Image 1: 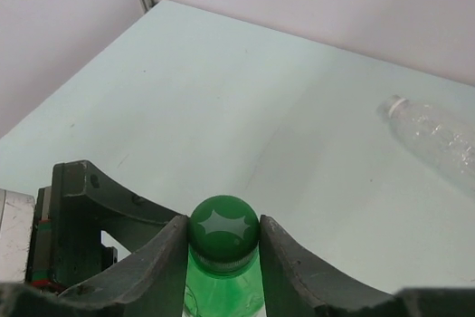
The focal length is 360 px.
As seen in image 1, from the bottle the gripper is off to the left.
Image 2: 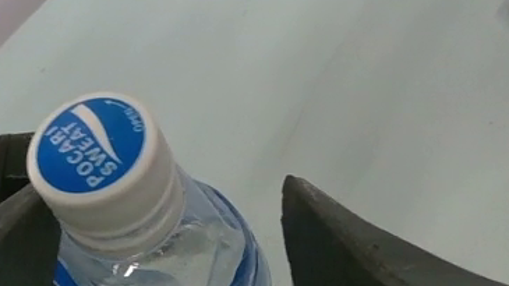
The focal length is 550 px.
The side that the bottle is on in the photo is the left.
